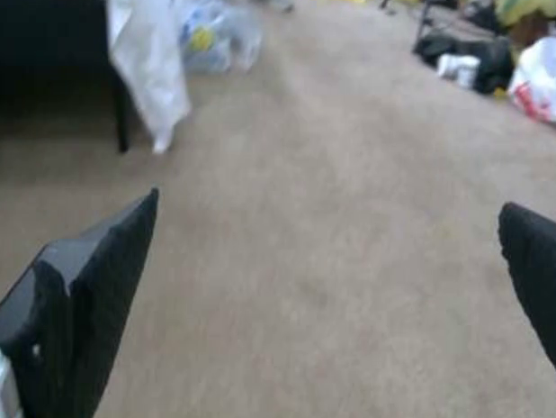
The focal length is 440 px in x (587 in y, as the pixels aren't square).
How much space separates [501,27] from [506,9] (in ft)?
0.349

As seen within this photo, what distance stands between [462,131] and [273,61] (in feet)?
2.677

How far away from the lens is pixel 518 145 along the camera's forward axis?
5.267 feet

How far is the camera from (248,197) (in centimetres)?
117.9

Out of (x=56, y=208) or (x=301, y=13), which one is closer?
(x=56, y=208)

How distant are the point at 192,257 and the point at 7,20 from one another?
0.622 m

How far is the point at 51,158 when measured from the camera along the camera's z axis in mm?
1208

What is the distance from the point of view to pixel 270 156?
1.344 m

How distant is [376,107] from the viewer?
5.581 ft

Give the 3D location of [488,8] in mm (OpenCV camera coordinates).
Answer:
(1416, -1009, 2889)

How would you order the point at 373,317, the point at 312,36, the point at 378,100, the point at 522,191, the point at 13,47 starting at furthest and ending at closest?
the point at 312,36 → the point at 378,100 → the point at 522,191 → the point at 13,47 → the point at 373,317

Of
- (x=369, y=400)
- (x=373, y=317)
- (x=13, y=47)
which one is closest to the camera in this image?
(x=369, y=400)

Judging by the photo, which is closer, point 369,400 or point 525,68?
point 369,400

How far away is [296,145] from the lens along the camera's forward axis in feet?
4.621

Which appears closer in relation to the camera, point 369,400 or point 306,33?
point 369,400

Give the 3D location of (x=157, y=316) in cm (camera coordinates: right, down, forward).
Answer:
(-23.3, 15.8, 86.8)

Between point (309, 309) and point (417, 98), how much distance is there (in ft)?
3.747

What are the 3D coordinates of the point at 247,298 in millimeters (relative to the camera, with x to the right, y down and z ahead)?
(-61, 141, 926)

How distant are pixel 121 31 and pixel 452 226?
3.063 feet

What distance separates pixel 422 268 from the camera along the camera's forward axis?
3.450ft

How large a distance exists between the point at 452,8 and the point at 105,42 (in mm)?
2663

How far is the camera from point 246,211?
1139mm

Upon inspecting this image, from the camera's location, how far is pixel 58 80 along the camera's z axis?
1496 millimetres
